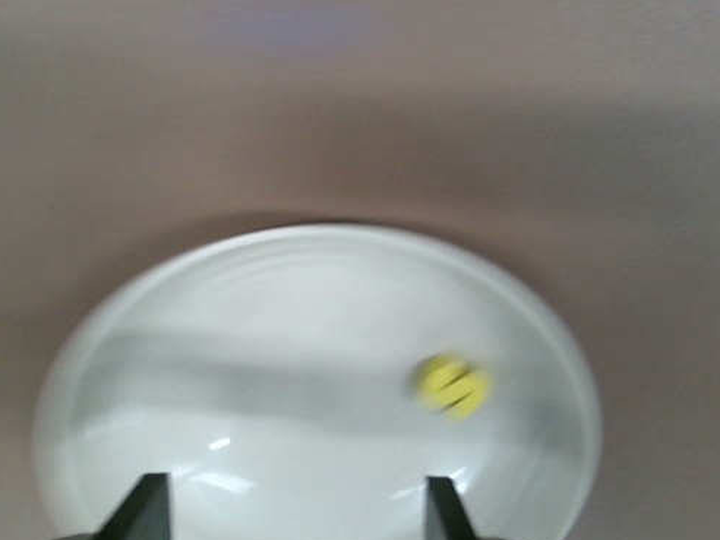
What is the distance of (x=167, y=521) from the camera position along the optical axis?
0.484ft

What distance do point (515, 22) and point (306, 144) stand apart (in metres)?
0.07

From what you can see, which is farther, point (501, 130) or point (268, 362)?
point (268, 362)

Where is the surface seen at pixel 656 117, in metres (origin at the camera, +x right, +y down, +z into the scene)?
(0.089, -0.046, 0.175)

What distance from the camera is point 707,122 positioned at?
0.579 ft

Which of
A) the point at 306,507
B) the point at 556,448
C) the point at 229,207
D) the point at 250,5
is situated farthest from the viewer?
the point at 306,507

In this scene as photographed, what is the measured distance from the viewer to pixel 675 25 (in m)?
0.17

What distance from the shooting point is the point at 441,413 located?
0.21 metres

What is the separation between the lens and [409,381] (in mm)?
201

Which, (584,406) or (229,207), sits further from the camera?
(584,406)

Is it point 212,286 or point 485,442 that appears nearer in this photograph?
point 212,286

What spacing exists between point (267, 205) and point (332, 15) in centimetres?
5.8

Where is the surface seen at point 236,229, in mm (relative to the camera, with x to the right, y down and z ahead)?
(-39, -13, 179)

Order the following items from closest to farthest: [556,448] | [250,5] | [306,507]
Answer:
[250,5] → [556,448] → [306,507]

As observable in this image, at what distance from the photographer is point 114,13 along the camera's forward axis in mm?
154

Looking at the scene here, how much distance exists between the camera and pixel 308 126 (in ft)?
0.55

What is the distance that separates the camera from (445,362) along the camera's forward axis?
0.643ft

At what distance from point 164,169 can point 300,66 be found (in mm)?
51

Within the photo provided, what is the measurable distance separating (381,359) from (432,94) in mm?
88

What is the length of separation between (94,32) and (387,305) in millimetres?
117

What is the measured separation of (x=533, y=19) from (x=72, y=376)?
0.18m

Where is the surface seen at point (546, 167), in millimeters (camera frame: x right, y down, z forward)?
(58, -32, 178)

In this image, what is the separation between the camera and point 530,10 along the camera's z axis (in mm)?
161
